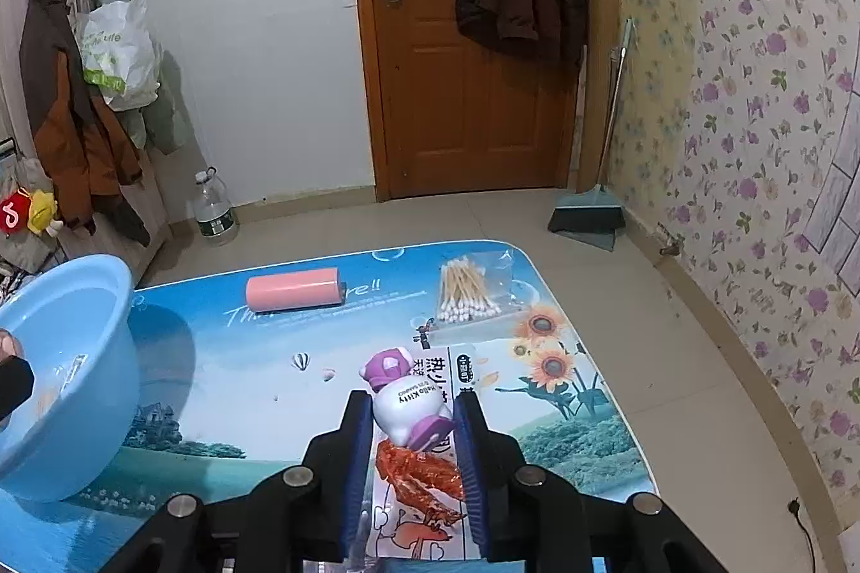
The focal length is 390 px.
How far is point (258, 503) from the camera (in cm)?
6.4
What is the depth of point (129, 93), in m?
0.779
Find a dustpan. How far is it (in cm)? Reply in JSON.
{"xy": [586, 223], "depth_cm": 135.8}
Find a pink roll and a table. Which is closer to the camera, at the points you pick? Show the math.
Pink roll: pixel (294, 293), depth ≈ 33.6 cm
Table: pixel (232, 373), depth ≈ 29.2 cm
Depths: 29.2 < 33.6
Closer: table
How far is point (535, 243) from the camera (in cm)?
137.2
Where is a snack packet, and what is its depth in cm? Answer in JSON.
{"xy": [430, 494], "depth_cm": 20.0}
